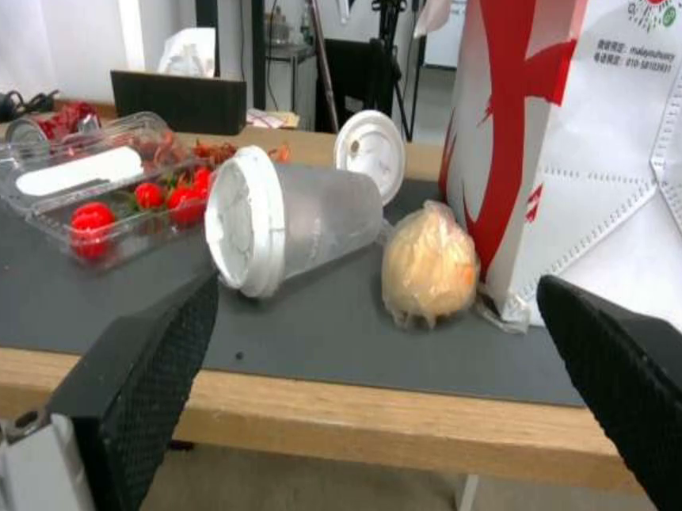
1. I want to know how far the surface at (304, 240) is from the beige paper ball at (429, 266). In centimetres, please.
9.6
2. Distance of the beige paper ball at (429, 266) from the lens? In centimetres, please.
28.5
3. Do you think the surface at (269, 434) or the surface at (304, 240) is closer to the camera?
surface at (269, 434)
